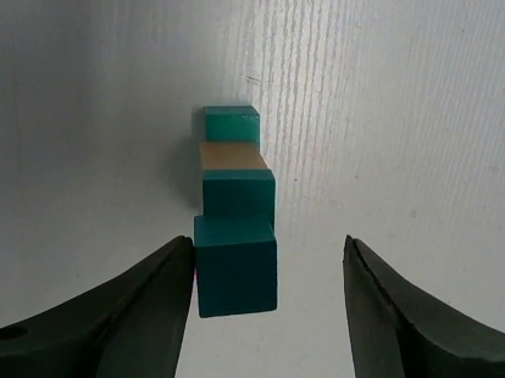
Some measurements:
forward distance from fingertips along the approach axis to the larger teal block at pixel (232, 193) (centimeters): 2.1
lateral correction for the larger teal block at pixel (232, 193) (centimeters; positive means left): 1.3
